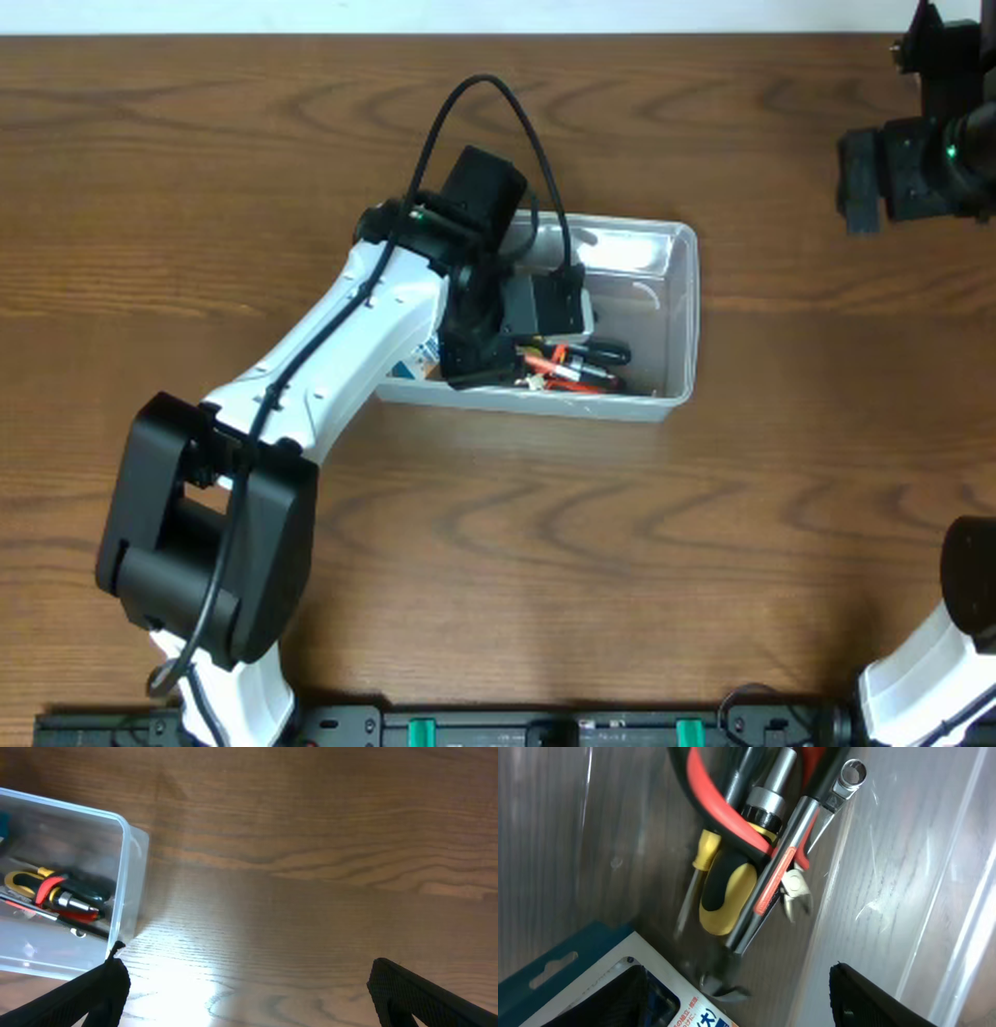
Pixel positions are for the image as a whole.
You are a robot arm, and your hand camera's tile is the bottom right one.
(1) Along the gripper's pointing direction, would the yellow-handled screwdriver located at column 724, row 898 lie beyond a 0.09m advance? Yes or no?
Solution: No.
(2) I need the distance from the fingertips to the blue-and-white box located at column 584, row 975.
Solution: 0.095m.
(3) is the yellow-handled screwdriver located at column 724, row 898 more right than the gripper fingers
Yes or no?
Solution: No.
